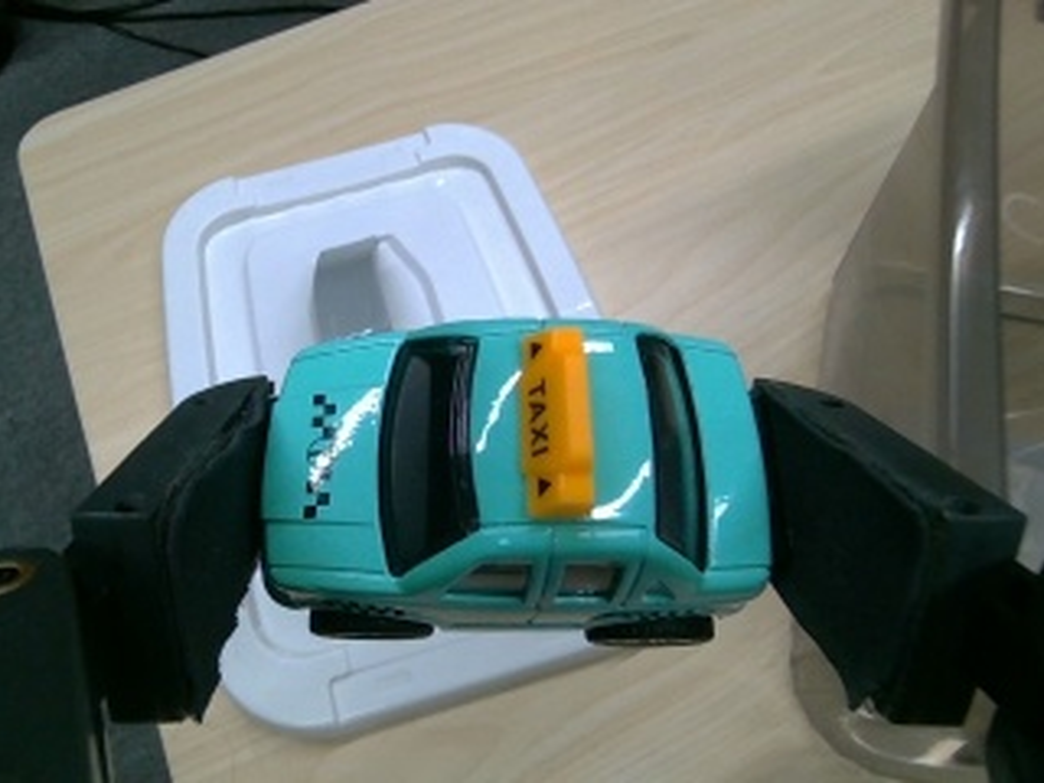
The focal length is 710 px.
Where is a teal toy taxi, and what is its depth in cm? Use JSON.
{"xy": [513, 484], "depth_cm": 8.0}
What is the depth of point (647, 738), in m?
0.222
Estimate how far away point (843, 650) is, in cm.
7.7
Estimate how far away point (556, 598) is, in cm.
8.3
